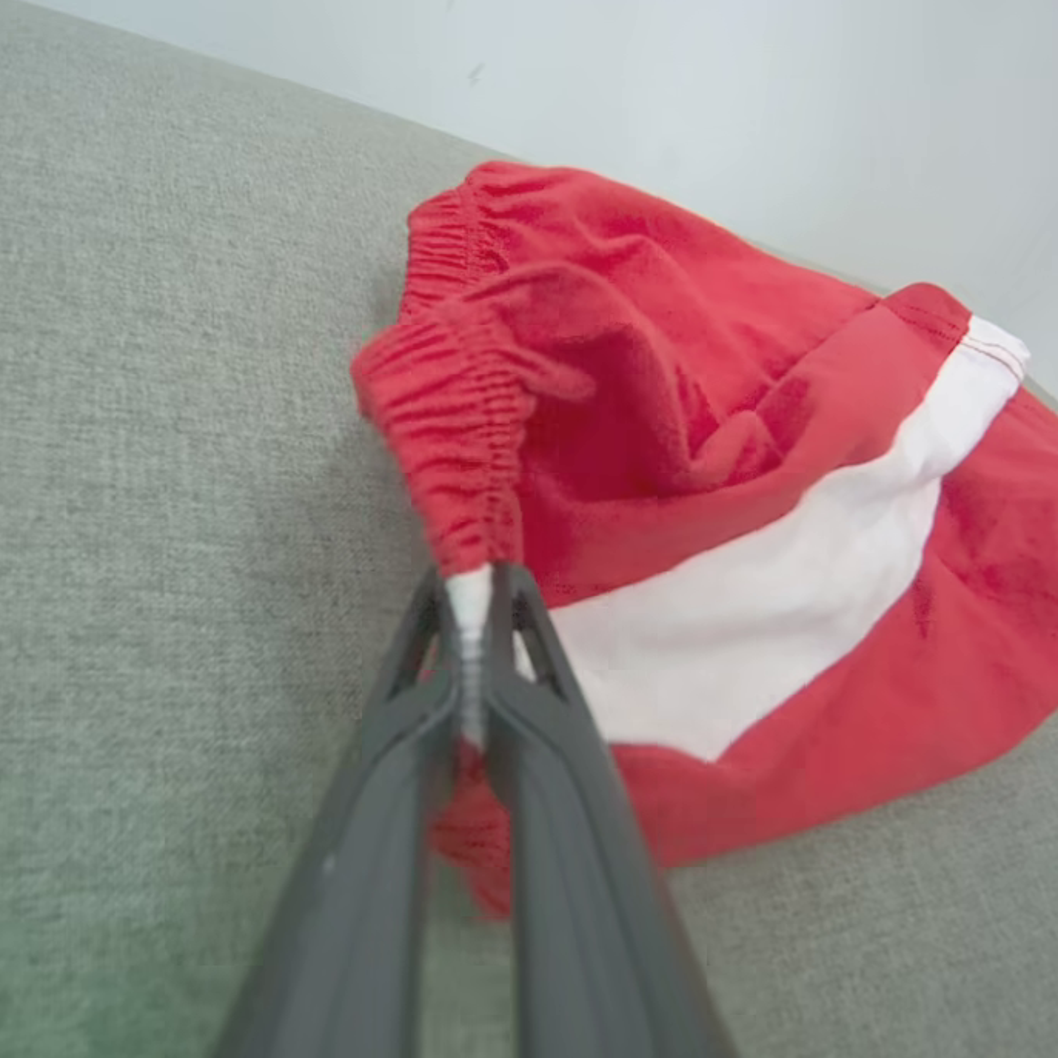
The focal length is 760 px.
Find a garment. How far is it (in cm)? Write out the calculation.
Location: (840, 552)
Endpoints: (523, 166), (972, 767)
Size in the image = sqrt((972 - 523)**2 + (767 - 166)**2) = 750 px
Real size ~ 18.1 cm
Distance from the camera = focal length * real size / size in the image = 760 * 18.1 / 750 = 18.3 cm
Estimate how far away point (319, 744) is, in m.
0.117
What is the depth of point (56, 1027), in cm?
8.5
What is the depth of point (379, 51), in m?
0.483
